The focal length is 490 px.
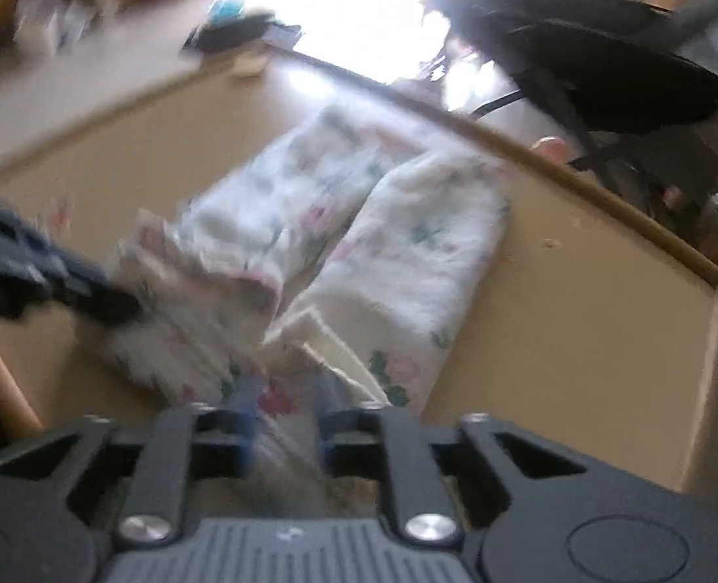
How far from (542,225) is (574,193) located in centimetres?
5.9

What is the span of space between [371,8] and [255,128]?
184.5 cm

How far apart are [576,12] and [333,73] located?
845mm

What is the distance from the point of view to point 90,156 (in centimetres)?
30.9

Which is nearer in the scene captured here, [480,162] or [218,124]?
[480,162]

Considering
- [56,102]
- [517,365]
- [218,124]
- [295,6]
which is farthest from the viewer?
[295,6]

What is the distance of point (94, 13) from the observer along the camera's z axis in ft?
5.157

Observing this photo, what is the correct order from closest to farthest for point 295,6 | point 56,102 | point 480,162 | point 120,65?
1. point 480,162
2. point 56,102
3. point 120,65
4. point 295,6

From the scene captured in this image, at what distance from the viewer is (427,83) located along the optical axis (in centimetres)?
126.4

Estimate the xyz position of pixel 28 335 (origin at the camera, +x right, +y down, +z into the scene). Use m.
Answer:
(-0.170, 0.025, 0.211)

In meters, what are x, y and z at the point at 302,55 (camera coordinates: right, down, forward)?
(-0.050, -0.229, 0.432)

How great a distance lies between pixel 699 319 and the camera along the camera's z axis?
0.916ft

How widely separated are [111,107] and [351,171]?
0.746 feet

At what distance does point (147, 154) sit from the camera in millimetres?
316

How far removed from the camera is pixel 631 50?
0.587 metres

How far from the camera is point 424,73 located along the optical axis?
1271mm

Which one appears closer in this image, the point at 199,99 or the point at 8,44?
the point at 199,99

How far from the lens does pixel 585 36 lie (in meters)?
0.601

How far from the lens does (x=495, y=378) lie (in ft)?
0.772

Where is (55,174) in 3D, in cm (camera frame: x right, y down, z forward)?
(-21.6, -8.4, 29.3)

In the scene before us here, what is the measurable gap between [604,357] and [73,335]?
0.287m

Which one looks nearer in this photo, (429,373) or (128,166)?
(429,373)

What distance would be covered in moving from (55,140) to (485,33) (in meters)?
0.618
